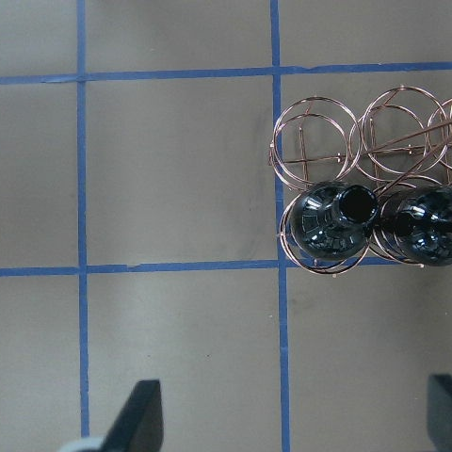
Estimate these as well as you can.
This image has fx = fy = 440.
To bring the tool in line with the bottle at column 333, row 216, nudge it right.
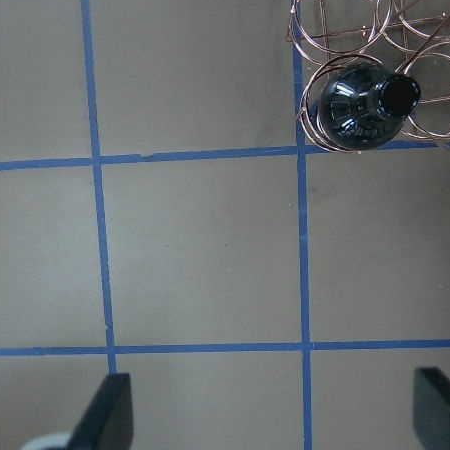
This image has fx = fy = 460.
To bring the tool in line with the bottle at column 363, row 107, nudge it right.
